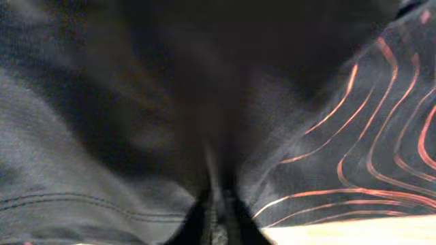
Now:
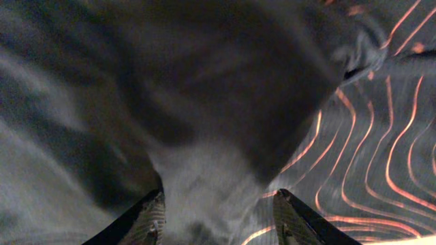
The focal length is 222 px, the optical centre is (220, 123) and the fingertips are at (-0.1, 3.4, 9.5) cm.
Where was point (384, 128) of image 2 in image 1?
[427, 88]
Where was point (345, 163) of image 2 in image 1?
[376, 127]
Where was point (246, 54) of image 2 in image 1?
out of view
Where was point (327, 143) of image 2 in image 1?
[359, 102]
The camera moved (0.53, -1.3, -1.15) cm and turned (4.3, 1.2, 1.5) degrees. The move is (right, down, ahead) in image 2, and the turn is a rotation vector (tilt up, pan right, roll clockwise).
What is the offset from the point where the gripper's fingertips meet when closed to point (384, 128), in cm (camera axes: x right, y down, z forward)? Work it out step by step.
Same point in image 1: (427, 88)
Lens distortion: small
Without the rotation = (427, 88) rotated by (-4.3, -1.2, -1.5) degrees = (416, 100)
Disparity in x = 416 - 384 = 32 px
Pixels from centre = 416 - 220 = 196 px
Depth = (focal length × move right - pixels from centre × move ahead) / disparity = (222 × 0.53 - 196 × (-1.15)) / 32 = (117.66 - (-225.4)) / 32 = 343.06 / 32 = 10.7 cm
Right of the camera = (x - centre x) × depth / focal length = (384 - 220) × 10.7 / 222 = 7.9 cm
Down from the camera = (y - centre y) × depth / focal length = (128 - 123) × 10.7 / 222 = 0.2 cm
From the fingertips = (right, down, depth) - fingertips = (7.9, 0.2, 10.7) - (-0.1, 3.4, 9.5) = (8.0, -3.2, 1.2) cm
Between the fingers? no
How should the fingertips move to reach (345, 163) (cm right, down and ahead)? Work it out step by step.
Same point in image 1: (376, 127)
Lens distortion: small
Without the rotation = (376, 127) rotated by (-4.3, -1.2, -1.5) degrees = (370, 140)
Disparity in x = 370 - 345 = 25 px
Pixels from centre = 370 - 220 = 150 px
Depth = (focal length × move right - pixels from centre × move ahead) / disparity = (222 × 0.53 - 150 × (-1.15)) / 25 = (117.66 - (-172.5)) / 25 = 290.16 / 25 = 11.6 cm
Right of the camera = (x - centre x) × depth / focal length = (345 - 220) × 11.6 / 222 = 6.5 cm
Down from the camera = (y - centre y) × depth / focal length = (163 - 123) × 11.6 / 222 = 2.1 cm
From the fingertips = (right, down, depth) - fingertips = (6.5, 2.1, 11.6) - (-0.1, 3.4, 9.5) = (6.6, -1.3, 2.1) cm
Between the fingers? no
